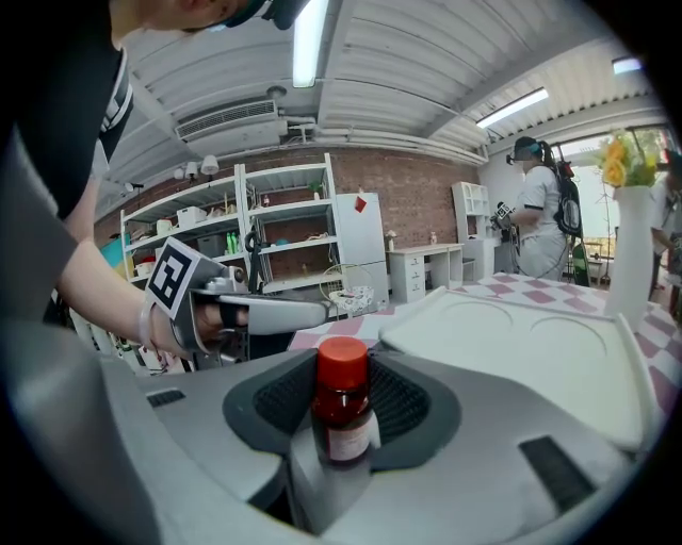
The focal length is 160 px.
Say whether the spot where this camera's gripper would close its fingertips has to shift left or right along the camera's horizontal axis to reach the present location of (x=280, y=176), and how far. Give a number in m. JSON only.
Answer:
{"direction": "left", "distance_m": 0.730}

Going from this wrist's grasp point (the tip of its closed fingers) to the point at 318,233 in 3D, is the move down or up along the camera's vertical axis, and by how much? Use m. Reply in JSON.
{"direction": "up", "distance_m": 0.596}

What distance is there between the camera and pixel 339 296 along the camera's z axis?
5.255 ft

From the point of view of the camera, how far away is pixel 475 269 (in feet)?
8.834

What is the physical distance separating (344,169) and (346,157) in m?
0.254

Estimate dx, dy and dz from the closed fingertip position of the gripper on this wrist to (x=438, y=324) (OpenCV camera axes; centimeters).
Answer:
(11.7, 0.9, 5.3)

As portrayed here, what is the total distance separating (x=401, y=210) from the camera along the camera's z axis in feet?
8.911

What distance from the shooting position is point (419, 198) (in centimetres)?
277.7

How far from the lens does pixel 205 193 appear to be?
1.598 m

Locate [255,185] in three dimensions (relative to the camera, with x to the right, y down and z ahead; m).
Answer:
(-1.144, -1.117, 1.886)

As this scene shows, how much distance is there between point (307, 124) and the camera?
179.5 centimetres

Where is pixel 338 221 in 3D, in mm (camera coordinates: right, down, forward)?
(-23, -529, 1784)

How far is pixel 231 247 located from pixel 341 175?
6.485 ft

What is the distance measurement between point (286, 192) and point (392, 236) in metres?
1.832

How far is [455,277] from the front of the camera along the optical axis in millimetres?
2551

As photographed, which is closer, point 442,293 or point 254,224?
point 442,293

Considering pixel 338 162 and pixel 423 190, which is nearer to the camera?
pixel 338 162

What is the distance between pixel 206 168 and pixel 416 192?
335.9 centimetres

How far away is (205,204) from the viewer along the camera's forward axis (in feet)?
6.543

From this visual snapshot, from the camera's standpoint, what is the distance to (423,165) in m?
2.740

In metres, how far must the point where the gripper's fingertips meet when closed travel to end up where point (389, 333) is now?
0.087

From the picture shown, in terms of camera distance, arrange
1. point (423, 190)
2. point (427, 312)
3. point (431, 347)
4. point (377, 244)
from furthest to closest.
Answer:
point (423, 190) → point (377, 244) → point (427, 312) → point (431, 347)

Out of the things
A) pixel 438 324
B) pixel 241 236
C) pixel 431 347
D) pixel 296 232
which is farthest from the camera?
pixel 296 232

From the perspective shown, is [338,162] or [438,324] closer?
[438,324]

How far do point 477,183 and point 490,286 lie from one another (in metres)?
4.738

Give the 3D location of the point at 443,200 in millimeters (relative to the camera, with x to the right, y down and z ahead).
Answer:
(2177, -1435, 2915)

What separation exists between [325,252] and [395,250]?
1151mm
